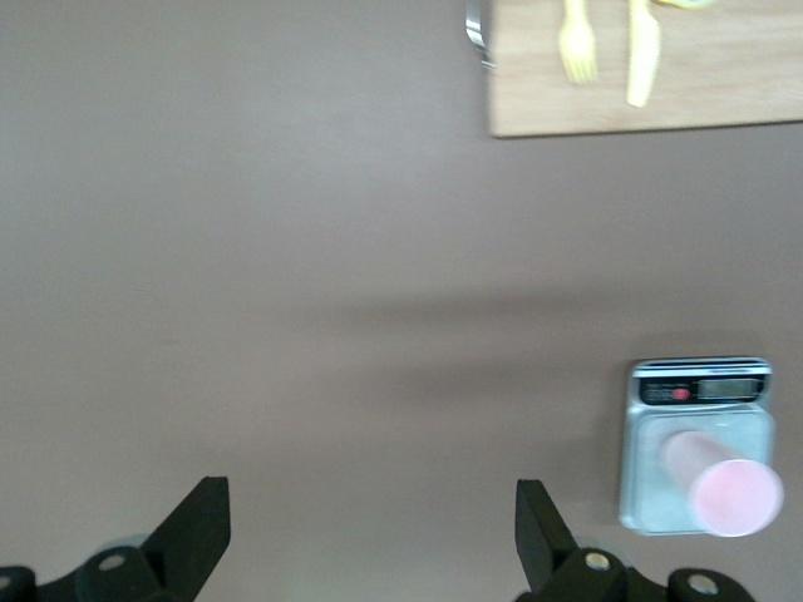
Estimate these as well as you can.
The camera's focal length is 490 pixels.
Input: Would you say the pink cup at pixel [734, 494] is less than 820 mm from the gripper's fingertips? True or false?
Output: True
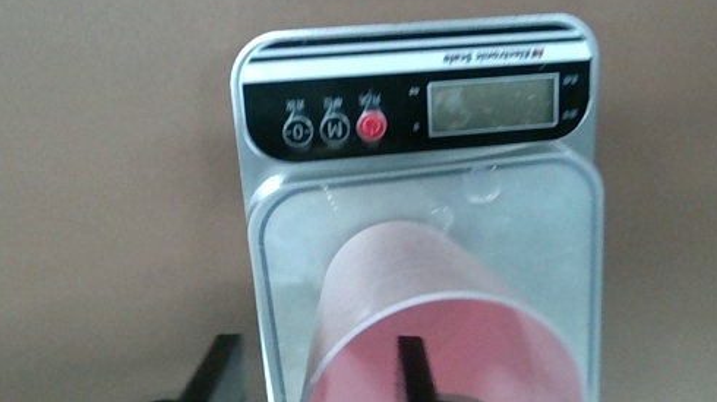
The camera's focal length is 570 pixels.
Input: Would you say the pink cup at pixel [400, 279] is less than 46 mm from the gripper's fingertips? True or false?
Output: True
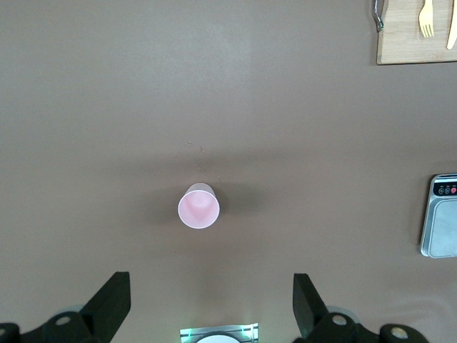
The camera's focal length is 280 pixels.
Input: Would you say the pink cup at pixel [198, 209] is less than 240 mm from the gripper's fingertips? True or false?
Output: False
